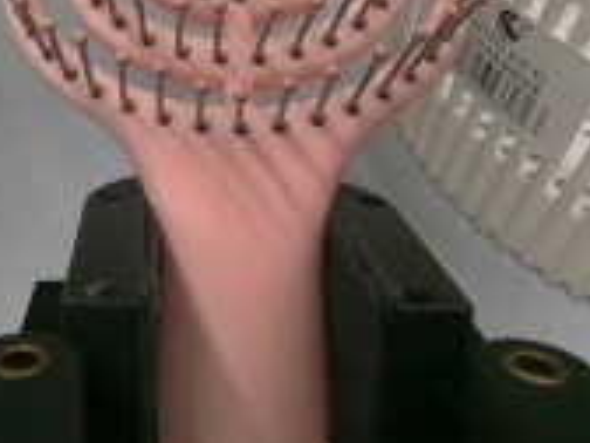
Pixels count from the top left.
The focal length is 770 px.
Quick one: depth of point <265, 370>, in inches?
It's 3.4 inches away.
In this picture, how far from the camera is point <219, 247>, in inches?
About 3.4 inches.
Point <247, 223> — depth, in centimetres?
It's roughly 8.9 centimetres from the lens.
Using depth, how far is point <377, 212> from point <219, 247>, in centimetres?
They're about 2.0 centimetres apart.
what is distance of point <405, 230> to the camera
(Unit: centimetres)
Close to 9.0 centimetres.
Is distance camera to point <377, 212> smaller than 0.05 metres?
no
